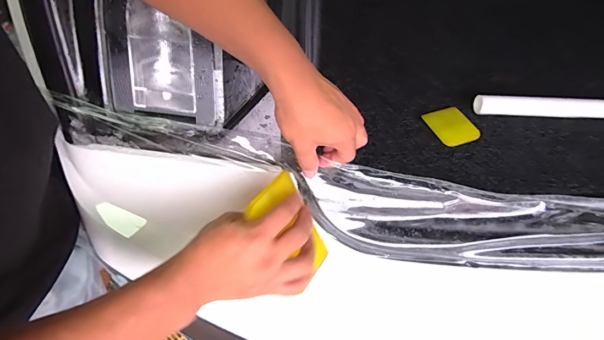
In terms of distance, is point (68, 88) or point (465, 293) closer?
point (68, 88)

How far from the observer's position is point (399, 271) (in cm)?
50.5

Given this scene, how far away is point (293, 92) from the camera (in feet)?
1.027

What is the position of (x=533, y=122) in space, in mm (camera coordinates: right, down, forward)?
(375, -77, 568)

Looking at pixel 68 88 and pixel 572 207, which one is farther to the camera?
pixel 572 207

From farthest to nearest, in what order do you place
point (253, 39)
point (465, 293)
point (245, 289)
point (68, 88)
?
1. point (465, 293)
2. point (68, 88)
3. point (245, 289)
4. point (253, 39)

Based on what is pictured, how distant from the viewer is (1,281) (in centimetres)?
33.6

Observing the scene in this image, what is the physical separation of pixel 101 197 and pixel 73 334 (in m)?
0.217

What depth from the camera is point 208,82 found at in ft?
1.319

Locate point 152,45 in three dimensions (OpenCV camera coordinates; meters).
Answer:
(-0.170, -0.141, 0.397)

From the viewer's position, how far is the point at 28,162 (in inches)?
12.06

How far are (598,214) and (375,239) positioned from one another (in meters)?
0.293

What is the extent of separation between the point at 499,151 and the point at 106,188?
0.555 meters

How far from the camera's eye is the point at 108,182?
1.443 ft

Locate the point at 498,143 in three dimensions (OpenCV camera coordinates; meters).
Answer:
(0.303, -0.041, 0.539)

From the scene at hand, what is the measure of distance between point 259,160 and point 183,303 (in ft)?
0.574

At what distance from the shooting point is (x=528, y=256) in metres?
0.435

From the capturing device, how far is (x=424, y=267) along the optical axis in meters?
0.527

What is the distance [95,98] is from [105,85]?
20 mm

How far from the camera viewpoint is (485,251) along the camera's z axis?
436mm

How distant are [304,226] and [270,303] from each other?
0.182 meters

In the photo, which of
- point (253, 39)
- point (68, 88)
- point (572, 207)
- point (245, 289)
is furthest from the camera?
point (572, 207)
